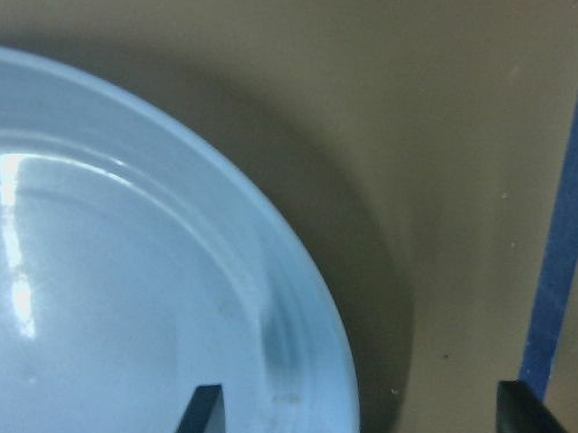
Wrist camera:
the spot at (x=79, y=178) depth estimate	15.0 cm
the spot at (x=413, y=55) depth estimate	14.1 cm
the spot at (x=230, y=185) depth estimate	13.9 cm
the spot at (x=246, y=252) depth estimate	14.9 cm
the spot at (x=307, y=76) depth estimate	14.4 cm
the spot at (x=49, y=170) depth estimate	15.0 cm
